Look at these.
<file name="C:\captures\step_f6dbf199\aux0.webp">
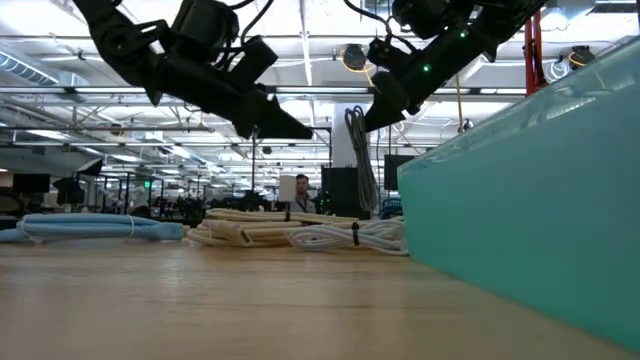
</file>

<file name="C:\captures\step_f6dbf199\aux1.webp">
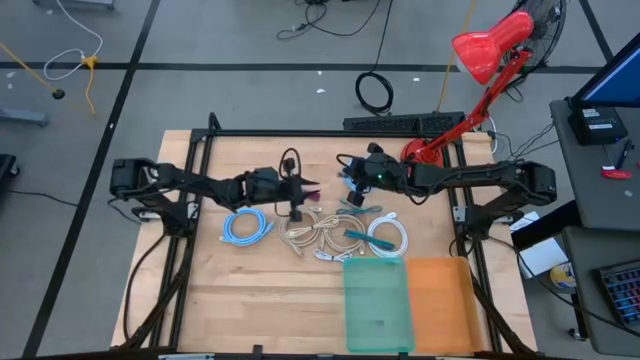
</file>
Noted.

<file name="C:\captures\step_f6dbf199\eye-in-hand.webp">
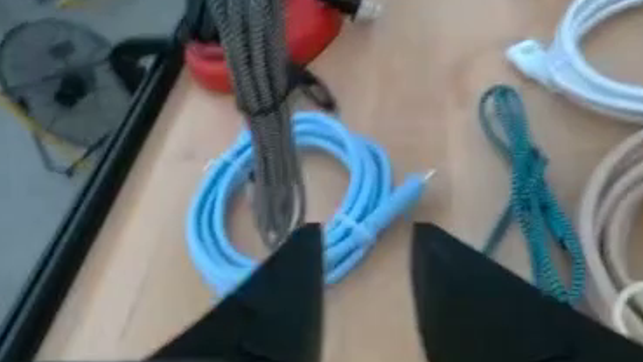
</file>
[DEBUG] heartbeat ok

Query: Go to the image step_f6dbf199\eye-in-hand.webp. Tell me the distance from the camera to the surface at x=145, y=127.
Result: 47.2cm
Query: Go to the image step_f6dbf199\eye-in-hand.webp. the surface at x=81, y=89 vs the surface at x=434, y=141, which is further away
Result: the surface at x=81, y=89
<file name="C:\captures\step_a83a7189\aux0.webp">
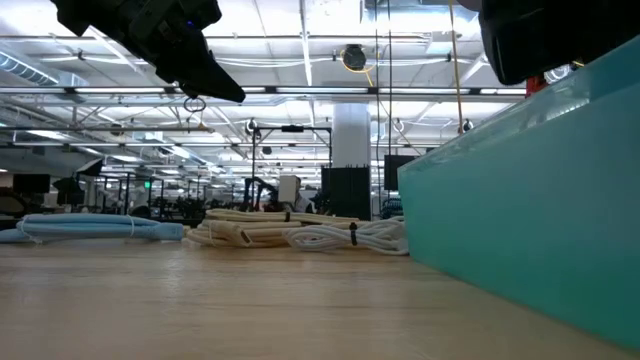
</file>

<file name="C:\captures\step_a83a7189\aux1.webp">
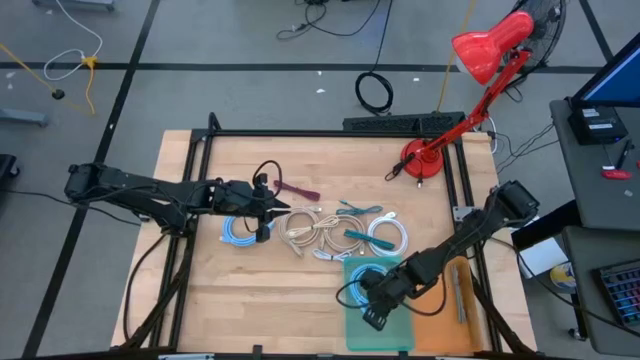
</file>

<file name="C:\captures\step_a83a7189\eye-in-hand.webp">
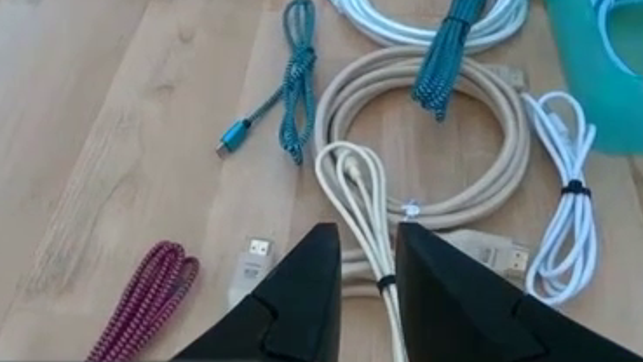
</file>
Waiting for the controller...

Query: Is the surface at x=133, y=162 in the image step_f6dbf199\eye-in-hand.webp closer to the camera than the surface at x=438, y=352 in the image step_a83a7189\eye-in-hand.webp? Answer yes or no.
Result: no
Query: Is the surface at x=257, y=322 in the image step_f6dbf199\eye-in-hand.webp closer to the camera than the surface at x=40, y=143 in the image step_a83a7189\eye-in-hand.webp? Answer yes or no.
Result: yes
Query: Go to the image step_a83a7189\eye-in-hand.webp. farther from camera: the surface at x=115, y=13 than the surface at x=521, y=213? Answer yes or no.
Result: yes
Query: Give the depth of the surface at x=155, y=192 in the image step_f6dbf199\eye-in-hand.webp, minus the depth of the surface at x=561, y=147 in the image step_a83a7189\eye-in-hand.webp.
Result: 10.6cm
